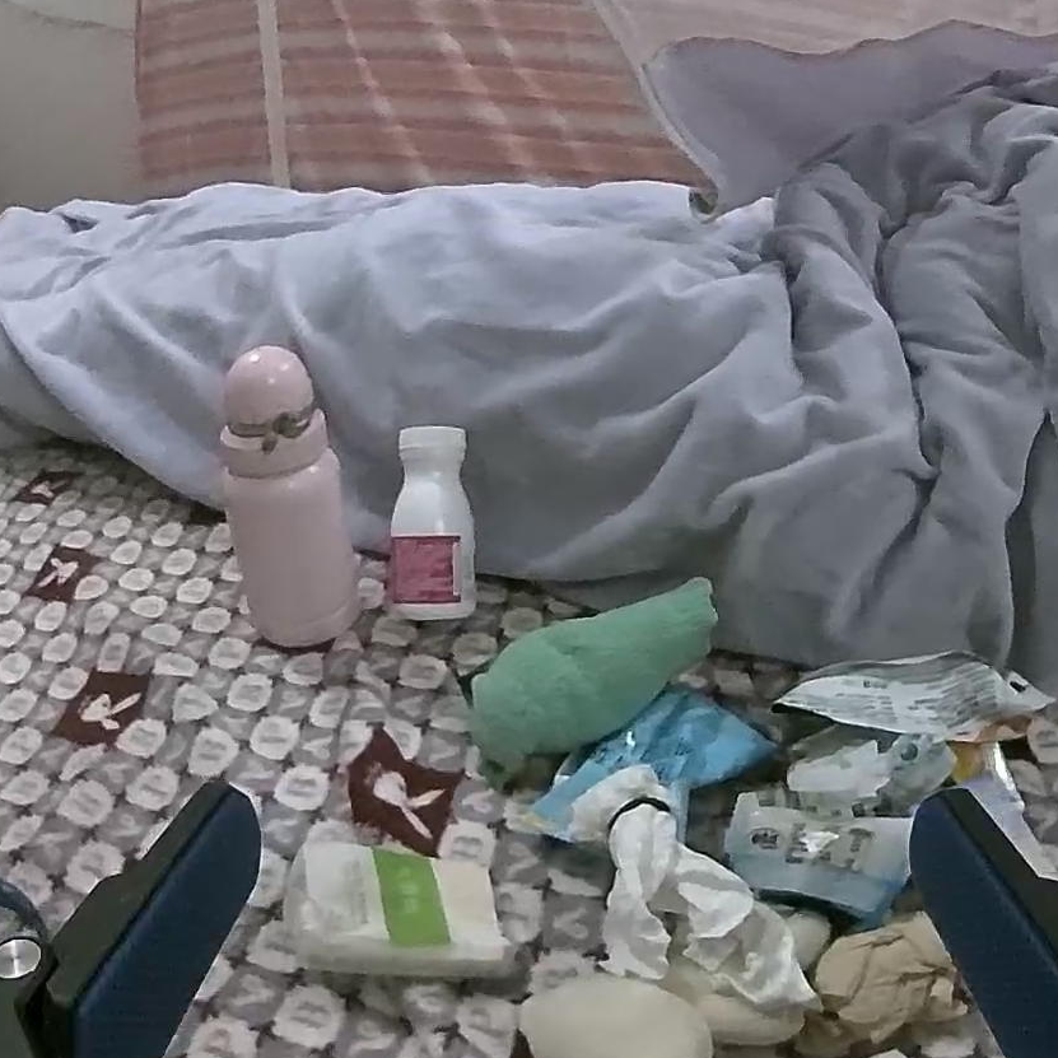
> If the arm reached for the image centre instead of the pink flask, which way would it be off from the pink flask, right or left?
right
> Is a left pan the correct fix for the pink flask being off-centre?
yes
